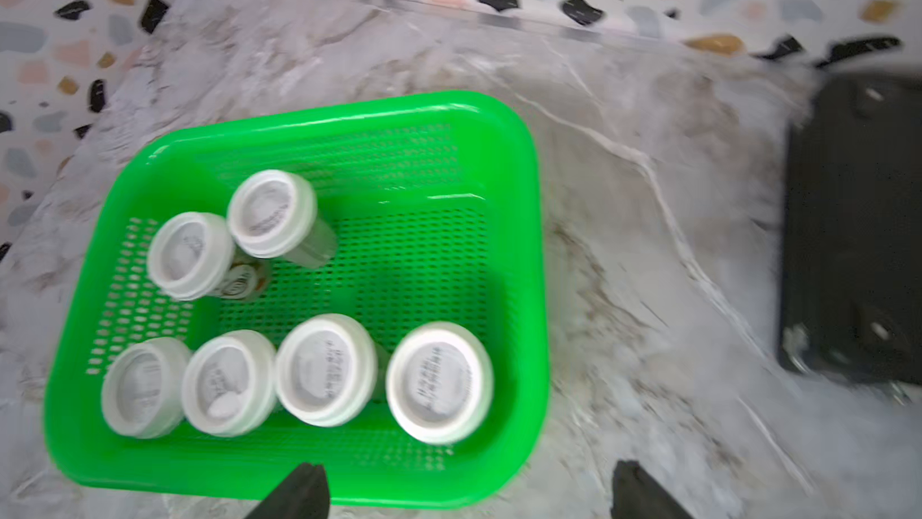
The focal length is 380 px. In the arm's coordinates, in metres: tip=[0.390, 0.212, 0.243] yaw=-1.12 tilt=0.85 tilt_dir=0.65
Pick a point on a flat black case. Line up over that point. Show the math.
Flat black case: at (901, 232)
Going straight down, the gripper lands at: (520, 447)
Offset right in the picture ≈ 0.238 m
Offset up in the picture ≈ 0.118 m
Picture right, in the arm's axes = (cos(yaw), sin(yaw)) = (cos(-1.12), sin(-1.12)) = (0.436, -0.900)
Picture up, in the arm's axes = (-sin(yaw), cos(yaw)) = (0.900, 0.436)
Move = offset right × picture right + offset up × picture up = 0.238 × (0.436, -0.900) + 0.118 × (0.900, 0.436) = (0.210, -0.163) m
New position = tip + move = (0.390, 0.212) + (0.210, -0.163) = (0.600, 0.049) m
Distance to move = √(0.210² + (-0.163)²) = 0.266 m
Lined up before moving (within 0.02 m)? 0.266 ≥ 0.02, so no
